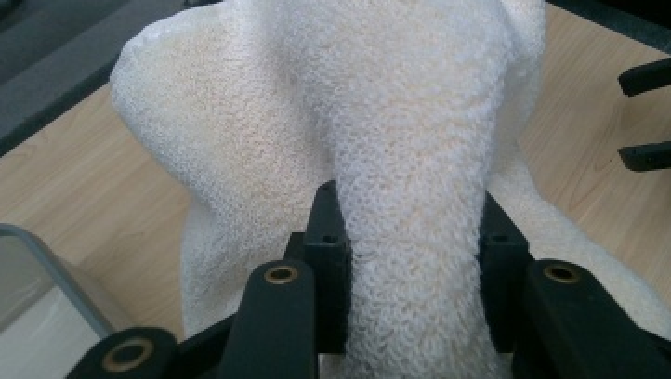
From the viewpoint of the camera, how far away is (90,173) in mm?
402

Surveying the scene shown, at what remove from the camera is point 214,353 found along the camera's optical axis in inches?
2.71

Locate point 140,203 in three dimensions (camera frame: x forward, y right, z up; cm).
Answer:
(38.0, -18.0, -1.3)

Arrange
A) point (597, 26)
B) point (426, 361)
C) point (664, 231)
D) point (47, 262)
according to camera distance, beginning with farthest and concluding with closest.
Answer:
point (597, 26) > point (664, 231) > point (47, 262) > point (426, 361)

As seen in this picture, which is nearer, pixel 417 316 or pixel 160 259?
pixel 417 316

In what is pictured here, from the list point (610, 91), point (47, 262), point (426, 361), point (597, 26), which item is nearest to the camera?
point (426, 361)

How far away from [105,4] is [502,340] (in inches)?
66.66

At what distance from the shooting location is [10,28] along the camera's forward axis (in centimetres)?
138.4

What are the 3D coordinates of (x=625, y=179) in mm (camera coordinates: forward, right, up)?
(345, 260, 9)

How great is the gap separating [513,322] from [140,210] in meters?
0.368

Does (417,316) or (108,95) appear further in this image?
(108,95)

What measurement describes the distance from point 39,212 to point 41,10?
4.636 ft

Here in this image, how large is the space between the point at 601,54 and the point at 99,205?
0.530 m

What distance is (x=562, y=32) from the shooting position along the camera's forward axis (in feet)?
1.426

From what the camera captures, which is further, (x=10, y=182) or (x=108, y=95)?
(x=108, y=95)

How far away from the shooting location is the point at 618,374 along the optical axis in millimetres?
48

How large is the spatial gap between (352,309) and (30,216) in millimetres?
420

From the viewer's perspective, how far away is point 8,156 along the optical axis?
423mm

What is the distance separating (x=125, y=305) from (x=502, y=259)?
0.341 meters

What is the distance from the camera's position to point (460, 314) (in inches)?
2.69

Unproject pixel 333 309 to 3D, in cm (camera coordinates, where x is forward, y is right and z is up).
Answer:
(7.8, 0.0, -2.3)

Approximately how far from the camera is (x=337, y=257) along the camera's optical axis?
0.076 m

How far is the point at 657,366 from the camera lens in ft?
0.158
